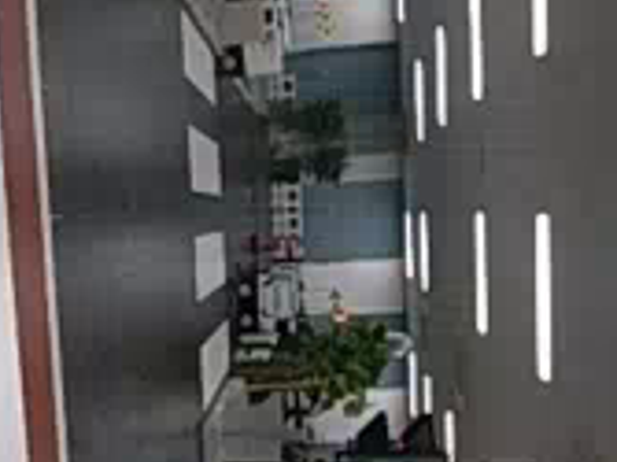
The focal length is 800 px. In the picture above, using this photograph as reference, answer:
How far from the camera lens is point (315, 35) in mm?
11039

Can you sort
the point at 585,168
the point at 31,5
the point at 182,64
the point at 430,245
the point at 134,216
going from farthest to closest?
1. the point at 430,245
2. the point at 182,64
3. the point at 585,168
4. the point at 134,216
5. the point at 31,5

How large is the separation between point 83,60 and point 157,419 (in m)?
2.260

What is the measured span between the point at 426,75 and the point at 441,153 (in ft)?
3.324

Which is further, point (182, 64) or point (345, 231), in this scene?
point (345, 231)

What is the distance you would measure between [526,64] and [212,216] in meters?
3.015

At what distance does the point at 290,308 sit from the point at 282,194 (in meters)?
1.923

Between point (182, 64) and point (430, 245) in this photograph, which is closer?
point (182, 64)

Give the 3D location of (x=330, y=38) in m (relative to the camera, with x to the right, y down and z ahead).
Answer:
(0.223, -2.492, 10.998)

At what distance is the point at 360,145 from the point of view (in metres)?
11.057

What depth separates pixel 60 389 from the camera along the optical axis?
3.202m

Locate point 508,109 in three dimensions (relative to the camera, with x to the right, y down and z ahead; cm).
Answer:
(170.7, -106.1, 772.4)

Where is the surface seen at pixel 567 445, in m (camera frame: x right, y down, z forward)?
(1.808, 1.546, 6.068)

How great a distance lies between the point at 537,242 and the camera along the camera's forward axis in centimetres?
678.0

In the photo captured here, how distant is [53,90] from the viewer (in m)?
3.377

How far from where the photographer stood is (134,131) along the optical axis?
487.8 cm

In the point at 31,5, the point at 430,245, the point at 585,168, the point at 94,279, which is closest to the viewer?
the point at 31,5

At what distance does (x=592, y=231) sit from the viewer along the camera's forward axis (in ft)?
17.986

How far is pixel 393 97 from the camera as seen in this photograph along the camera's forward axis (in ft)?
36.064

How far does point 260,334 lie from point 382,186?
2758mm

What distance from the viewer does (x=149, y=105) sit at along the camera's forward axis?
17.555 ft

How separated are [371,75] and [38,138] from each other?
26.914 ft

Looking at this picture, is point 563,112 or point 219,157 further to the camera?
point 219,157
